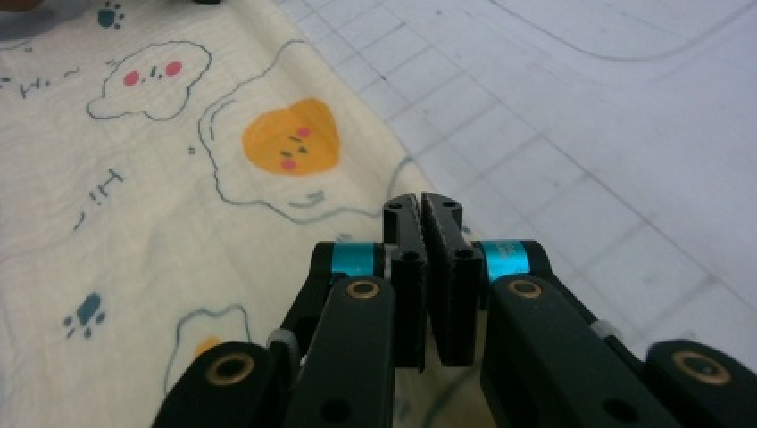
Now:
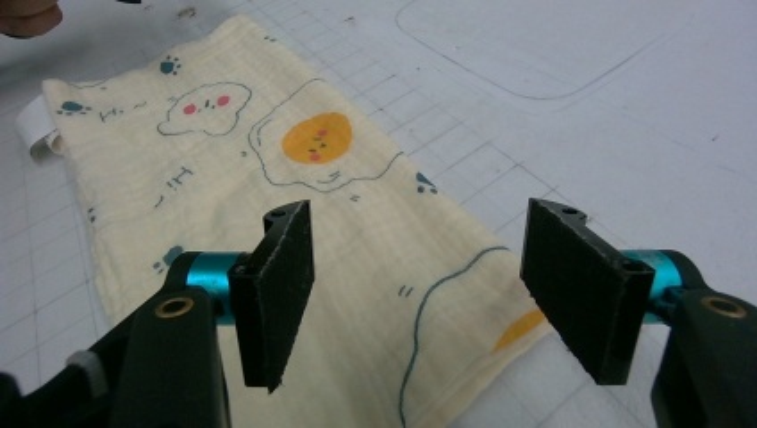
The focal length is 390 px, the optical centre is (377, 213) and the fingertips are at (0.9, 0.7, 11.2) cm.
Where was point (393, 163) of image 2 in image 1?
[395, 185]
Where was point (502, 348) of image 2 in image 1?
out of view
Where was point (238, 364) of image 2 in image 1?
out of view
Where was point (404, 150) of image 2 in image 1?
[413, 149]
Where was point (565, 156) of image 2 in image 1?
[665, 159]
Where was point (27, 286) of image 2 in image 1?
out of view
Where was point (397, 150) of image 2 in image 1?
[401, 158]
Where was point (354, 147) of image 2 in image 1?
[345, 159]
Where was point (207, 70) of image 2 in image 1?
[158, 22]
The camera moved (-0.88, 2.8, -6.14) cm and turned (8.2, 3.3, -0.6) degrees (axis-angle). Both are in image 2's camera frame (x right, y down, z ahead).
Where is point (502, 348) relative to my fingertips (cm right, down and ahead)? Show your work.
Match in image 1: out of view, so can't triangulate
Depth ≈ 13.1 cm
Right of the camera = (x - centre x) · depth / focal length = (502 - 377) · 13.1 / 390 = 4.2 cm
Down from the camera = (y - centre y) · depth / focal length = (348 - 213) · 13.1 / 390 = 4.5 cm
Offset = (right, down, depth) - fingertips = (4.2, 4.5, 13.1) - (0.9, 0.7, 11.2) = (3.3, 3.8, 1.9) cm
Between the fingers? no
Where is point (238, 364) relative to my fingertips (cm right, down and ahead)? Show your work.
Match in image 1: out of view, so can't triangulate
Depth ≈ 13.6 cm
Right of the camera = (x - centre x) · depth / focal length = (238 - 377) · 13.6 / 390 = -4.8 cm
Down from the camera = (y - centre y) · depth / focal length = (364 - 213) · 13.6 / 390 = 5.3 cm
Offset = (right, down, depth) - fingertips = (-4.8, 5.3, 13.6) - (0.9, 0.7, 11.2) = (-5.7, 4.6, 2.4) cm
Between the fingers? no
